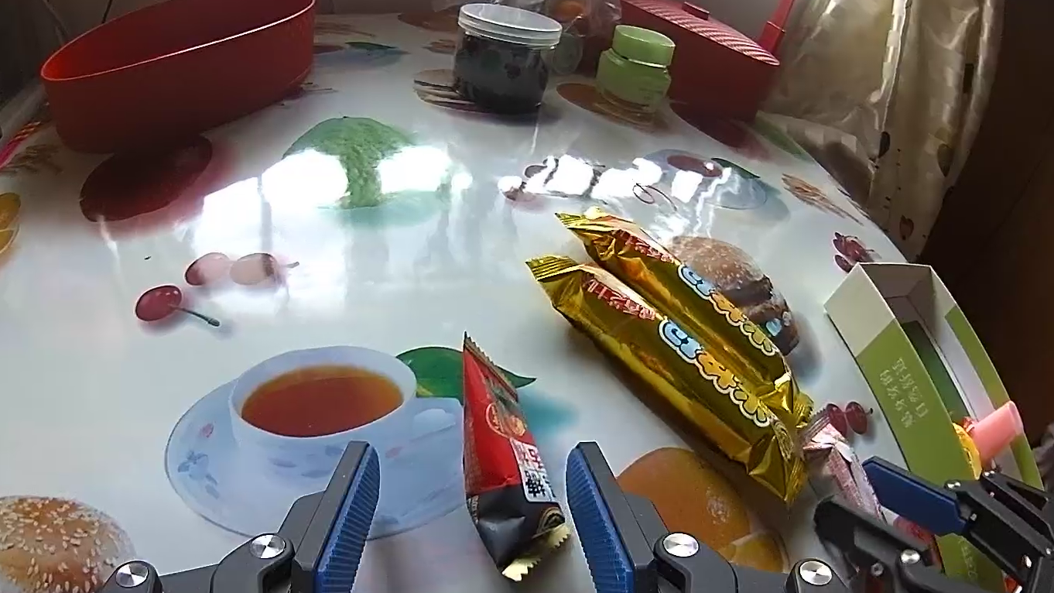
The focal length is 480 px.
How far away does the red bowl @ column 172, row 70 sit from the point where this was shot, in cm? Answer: ~19.5 centimeters.
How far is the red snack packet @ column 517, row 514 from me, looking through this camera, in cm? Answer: ~10.8 centimeters.
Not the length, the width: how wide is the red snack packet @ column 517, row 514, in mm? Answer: ~20 millimeters.
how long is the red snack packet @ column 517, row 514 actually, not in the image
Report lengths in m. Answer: ~0.053 meters.
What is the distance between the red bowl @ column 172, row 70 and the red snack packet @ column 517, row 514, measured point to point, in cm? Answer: ~27.0 centimeters.
